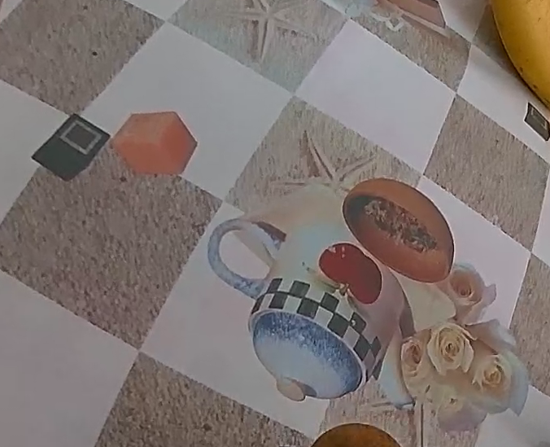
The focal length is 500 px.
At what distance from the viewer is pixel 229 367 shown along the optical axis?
16.1cm

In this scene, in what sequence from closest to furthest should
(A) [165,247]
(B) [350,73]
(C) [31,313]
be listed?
(C) [31,313] < (A) [165,247] < (B) [350,73]

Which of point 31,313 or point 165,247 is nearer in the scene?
point 31,313

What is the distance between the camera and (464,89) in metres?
0.25

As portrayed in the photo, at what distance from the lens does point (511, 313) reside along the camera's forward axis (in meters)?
0.20

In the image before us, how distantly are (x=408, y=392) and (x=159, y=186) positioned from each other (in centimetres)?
12.0

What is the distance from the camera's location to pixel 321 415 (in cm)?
16.3

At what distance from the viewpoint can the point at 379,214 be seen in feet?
0.66

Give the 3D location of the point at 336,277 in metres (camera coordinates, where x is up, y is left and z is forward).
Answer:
(-0.020, -0.023, 0.185)

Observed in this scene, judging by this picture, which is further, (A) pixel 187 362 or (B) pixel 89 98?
(B) pixel 89 98

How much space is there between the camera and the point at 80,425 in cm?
13.9

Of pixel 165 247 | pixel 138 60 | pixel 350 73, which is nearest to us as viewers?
pixel 165 247

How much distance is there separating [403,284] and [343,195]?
43 mm

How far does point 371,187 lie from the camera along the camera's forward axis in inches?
8.10

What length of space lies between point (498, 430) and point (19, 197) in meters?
0.21

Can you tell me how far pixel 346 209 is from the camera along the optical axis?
19.8cm

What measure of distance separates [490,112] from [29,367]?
0.799 ft

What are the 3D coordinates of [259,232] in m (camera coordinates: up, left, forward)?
(-0.003, 0.005, 0.183)

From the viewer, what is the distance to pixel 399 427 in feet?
0.55

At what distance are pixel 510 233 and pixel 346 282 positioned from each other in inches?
3.67

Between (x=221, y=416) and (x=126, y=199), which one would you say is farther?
(x=126, y=199)

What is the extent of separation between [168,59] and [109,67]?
25mm

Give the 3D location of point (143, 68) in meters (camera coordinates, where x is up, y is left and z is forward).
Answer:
(0.065, 0.055, 0.196)
